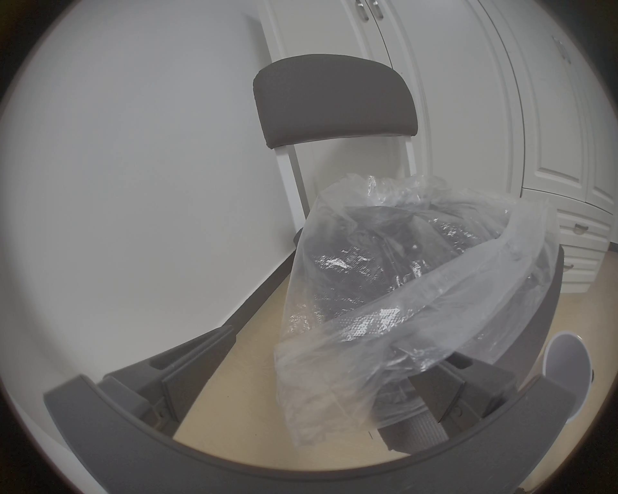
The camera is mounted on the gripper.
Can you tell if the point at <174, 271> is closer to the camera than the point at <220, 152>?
Yes
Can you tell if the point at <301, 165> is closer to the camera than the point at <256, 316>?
Yes
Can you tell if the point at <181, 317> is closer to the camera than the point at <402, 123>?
No
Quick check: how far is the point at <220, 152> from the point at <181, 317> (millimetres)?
620 mm
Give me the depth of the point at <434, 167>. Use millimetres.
403 mm
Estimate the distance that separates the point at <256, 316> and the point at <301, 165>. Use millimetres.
685 mm
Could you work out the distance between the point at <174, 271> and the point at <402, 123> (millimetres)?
761 mm
